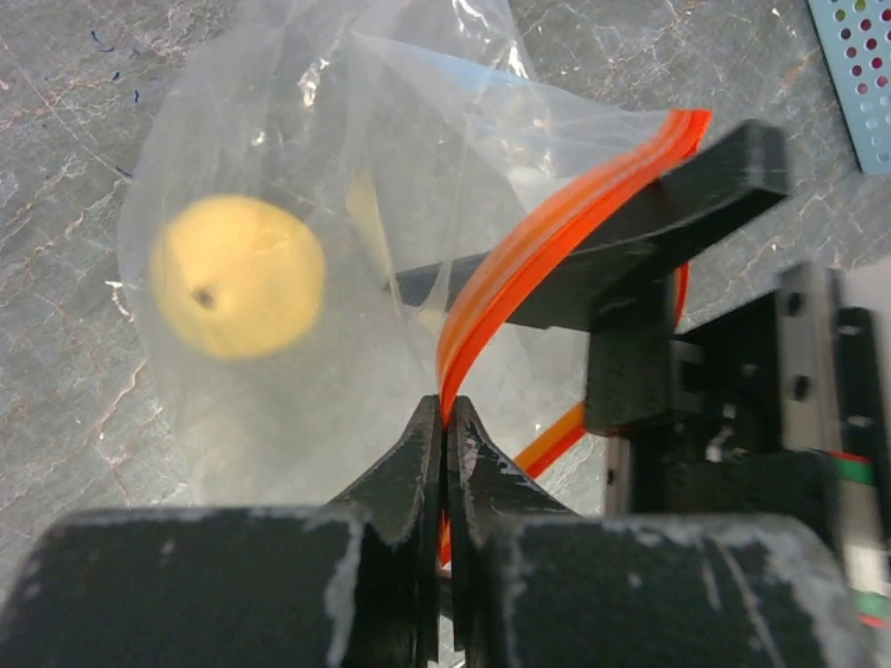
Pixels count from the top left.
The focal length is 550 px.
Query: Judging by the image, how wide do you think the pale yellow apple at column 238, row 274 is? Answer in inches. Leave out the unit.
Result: 3.8
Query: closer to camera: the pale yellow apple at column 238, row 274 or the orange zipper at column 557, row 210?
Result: orange zipper
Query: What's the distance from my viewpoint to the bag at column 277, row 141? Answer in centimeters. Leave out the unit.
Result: 32.0
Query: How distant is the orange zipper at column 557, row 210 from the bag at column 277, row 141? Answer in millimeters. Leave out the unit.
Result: 245
